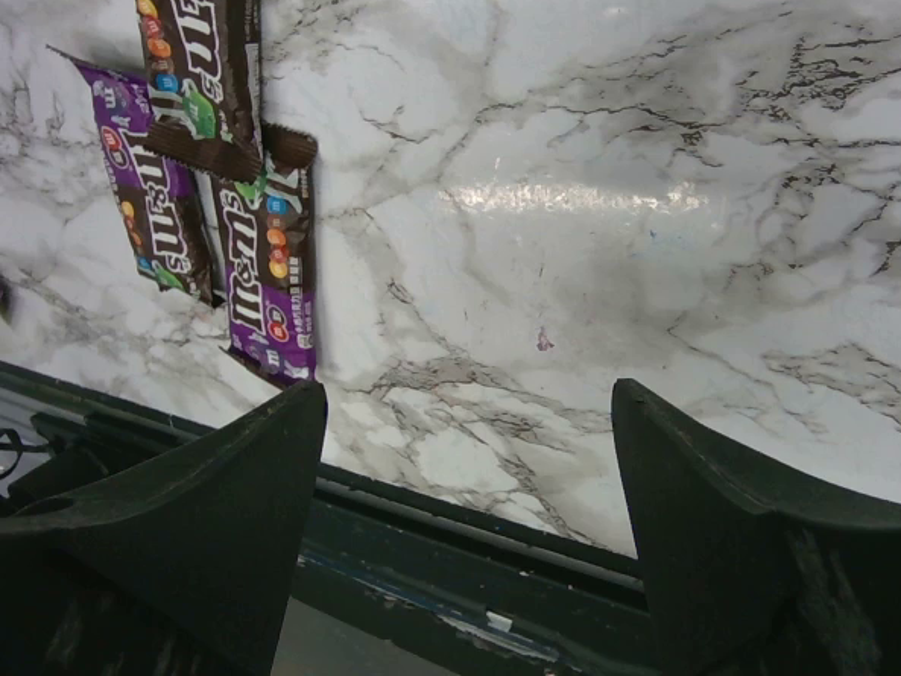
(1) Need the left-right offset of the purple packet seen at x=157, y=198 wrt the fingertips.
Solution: Probably 15.5 centimetres left.
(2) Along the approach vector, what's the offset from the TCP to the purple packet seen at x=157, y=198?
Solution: Still 14.9 centimetres.
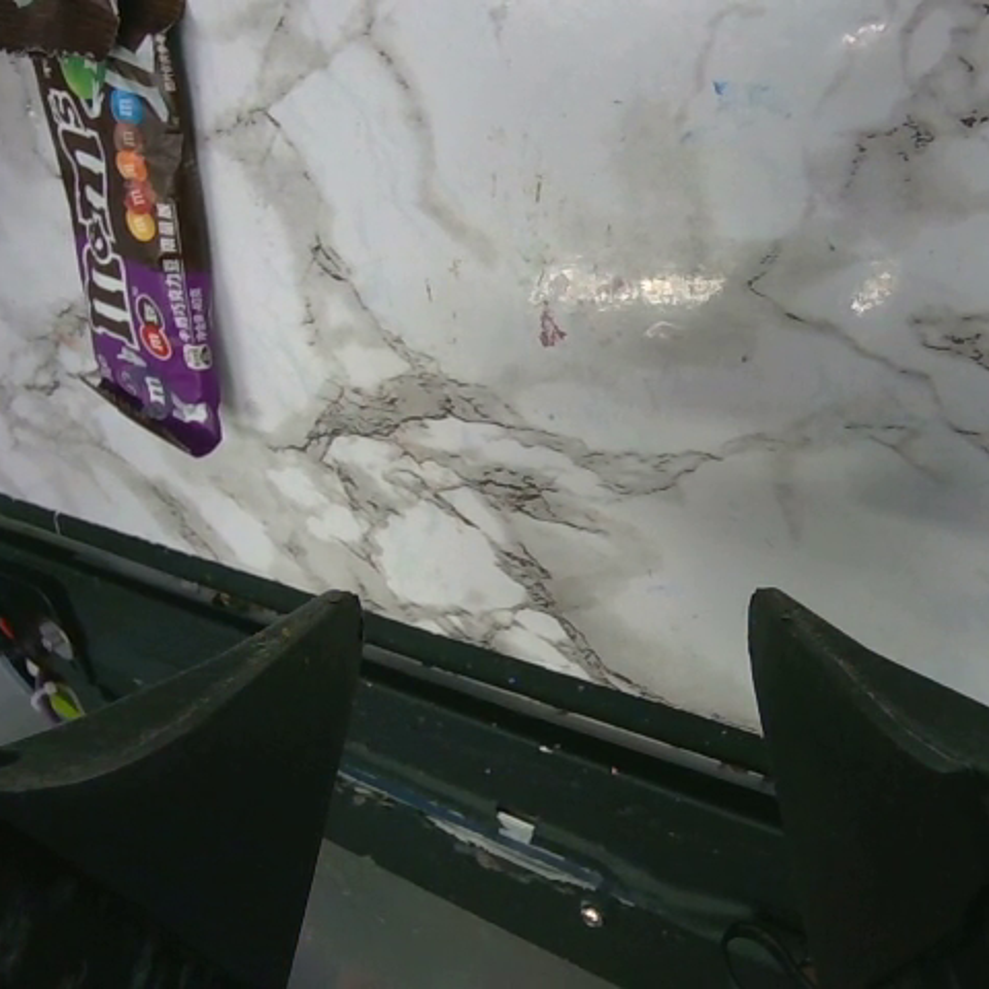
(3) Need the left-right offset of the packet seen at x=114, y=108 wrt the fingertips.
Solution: Probably 11.5 centimetres left.
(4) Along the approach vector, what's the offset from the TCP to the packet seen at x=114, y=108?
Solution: Still 13.1 centimetres.
